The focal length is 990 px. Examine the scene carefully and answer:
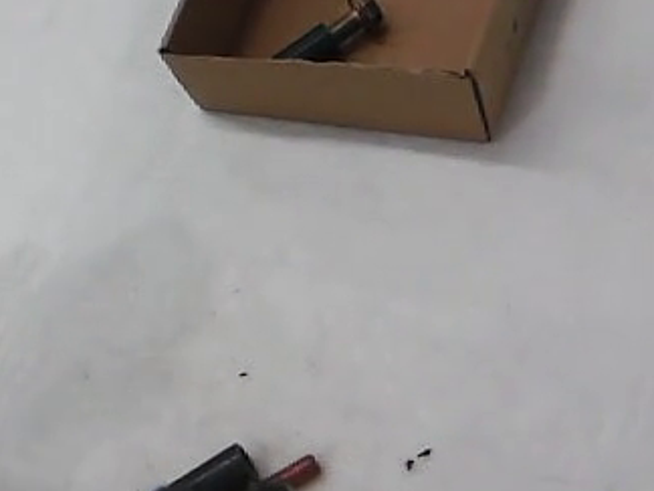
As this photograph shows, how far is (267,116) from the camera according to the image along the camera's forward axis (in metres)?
0.477

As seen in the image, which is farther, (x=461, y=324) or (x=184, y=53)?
(x=184, y=53)

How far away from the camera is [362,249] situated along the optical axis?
1.426ft

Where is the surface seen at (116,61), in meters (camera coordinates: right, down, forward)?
(-0.115, -0.100, 0.529)

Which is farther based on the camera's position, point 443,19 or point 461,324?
point 443,19

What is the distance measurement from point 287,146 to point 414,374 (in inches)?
5.21

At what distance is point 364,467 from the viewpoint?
39.0cm

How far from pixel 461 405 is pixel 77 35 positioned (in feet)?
1.006

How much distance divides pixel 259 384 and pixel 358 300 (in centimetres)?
5.6

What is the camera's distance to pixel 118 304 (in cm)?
45.8

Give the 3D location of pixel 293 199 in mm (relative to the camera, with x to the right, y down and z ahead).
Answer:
(-15, -22, 456)

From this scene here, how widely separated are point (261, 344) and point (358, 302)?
0.046 meters

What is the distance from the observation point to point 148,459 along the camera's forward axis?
417 mm

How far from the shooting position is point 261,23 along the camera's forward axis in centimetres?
50.7

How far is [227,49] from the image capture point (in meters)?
0.494

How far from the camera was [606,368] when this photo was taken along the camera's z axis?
1.255 feet

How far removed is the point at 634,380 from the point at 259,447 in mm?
147

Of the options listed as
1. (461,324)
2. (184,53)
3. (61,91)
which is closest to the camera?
(461,324)

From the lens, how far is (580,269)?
40.3 centimetres

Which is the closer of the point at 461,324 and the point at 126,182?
the point at 461,324

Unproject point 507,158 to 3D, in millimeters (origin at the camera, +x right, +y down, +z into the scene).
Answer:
(77, -37, 435)

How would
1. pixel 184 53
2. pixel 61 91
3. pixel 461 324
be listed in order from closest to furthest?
pixel 461 324
pixel 184 53
pixel 61 91

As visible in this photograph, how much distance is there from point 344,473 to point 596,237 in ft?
0.451
